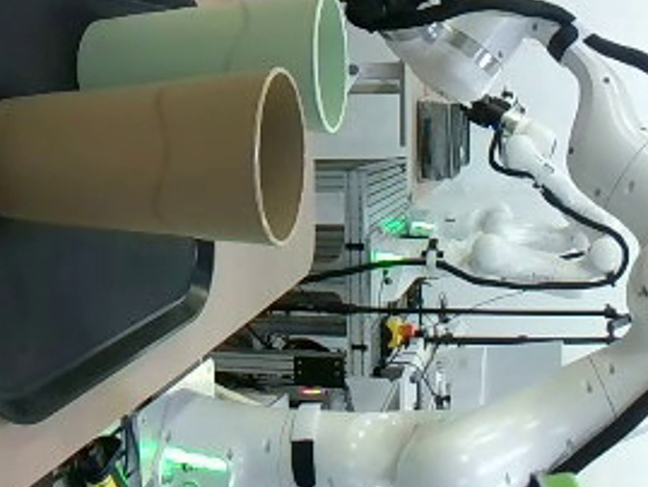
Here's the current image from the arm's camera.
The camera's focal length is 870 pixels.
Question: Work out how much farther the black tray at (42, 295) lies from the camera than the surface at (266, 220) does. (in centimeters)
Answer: 9.4cm

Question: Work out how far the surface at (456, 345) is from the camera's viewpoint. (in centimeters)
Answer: 254.1cm

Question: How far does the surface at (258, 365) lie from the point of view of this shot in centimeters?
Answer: 222.8cm

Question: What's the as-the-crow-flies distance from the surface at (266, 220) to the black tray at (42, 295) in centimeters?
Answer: 17.1cm

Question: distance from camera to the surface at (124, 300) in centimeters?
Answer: 59.8cm

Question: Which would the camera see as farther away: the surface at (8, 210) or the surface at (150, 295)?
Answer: the surface at (150, 295)

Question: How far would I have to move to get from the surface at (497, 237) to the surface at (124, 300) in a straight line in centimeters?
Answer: 180.6cm

